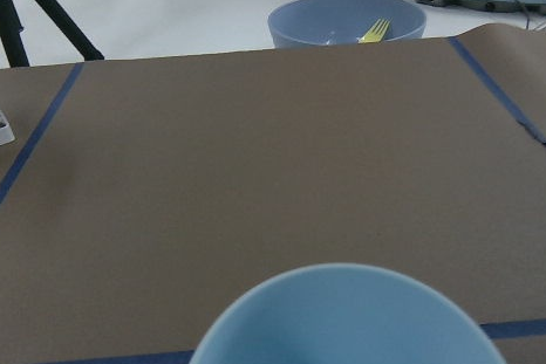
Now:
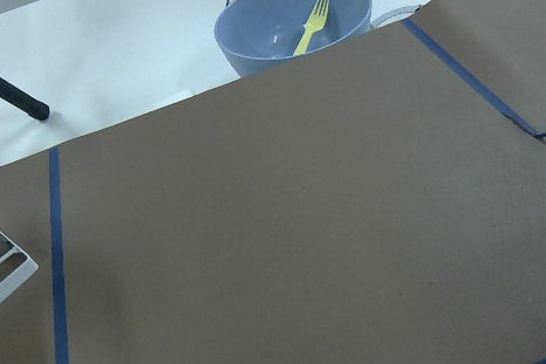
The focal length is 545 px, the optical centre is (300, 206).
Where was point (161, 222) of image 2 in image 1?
[143, 132]
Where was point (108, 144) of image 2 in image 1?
[130, 68]
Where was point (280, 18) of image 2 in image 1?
[339, 27]
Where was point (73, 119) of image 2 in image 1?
hidden
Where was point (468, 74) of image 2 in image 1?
[495, 85]
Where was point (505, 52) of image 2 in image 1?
[540, 76]
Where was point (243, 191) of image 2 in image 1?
[232, 125]
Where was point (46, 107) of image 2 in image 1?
[100, 55]
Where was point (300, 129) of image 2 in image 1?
[311, 92]
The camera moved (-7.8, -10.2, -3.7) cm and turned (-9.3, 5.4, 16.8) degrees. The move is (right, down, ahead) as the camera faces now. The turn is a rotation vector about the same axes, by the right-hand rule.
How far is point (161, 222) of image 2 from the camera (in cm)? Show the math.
Same point in image 1: (143, 132)
Lens distortion: small
Corrected for the turn = (143, 132) rotated by (9.3, -5.4, -16.8) degrees = (51, 97)
Disparity in y = 97 - 222 = -125 px
Pixels from centre = 97 - 206 = -109 px
Depth = (focal length * move down - pixels from centre * move ahead) / disparity = (545 * (-10.2) - (-109) * (-3.7)) / (-125) = (-5559 - 403.3) / (-125) = -5962.3 / (-125) = 47.7 cm
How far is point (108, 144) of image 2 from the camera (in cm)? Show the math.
Same point in image 1: (130, 68)
Lens distortion: small
Corrected for the turn = (130, 68) rotated by (9.3, -5.4, -16.8) degrees = (12, 32)
Disparity in y = 32 - 144 = -112 px
Pixels from centre = 32 - 206 = -174 px
Depth = (focal length * move down - pixels from centre * move ahead) / disparity = (545 * (-10.2) - (-174) * (-3.7)) / (-112) = (-5559 - 643.8) / (-112) = -6202.8 / (-112) = 55.4 cm
